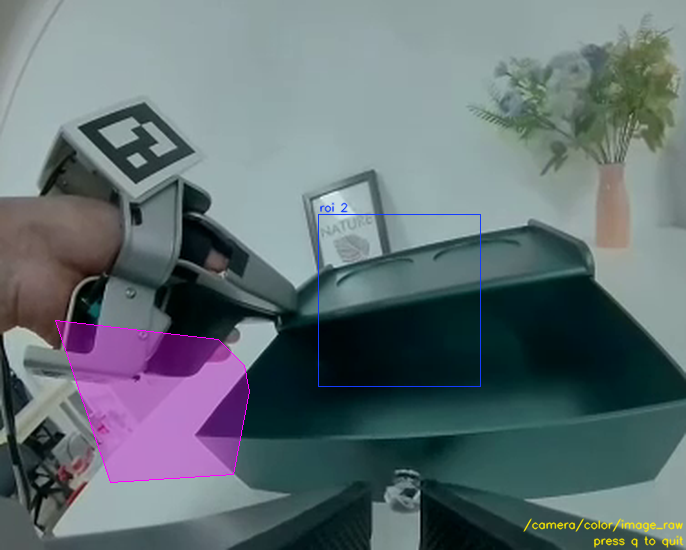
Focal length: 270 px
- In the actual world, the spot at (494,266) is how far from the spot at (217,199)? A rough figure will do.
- ~0.64m
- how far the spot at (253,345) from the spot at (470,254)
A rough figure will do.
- ~0.33m
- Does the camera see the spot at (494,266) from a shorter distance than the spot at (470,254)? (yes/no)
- Yes
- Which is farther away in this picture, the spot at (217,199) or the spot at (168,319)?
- The spot at (217,199)
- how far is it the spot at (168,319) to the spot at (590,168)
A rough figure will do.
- ~0.63m
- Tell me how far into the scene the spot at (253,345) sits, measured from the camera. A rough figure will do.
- ~0.41m
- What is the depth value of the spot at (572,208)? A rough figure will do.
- ~0.41m
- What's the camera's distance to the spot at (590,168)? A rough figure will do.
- ~0.38m
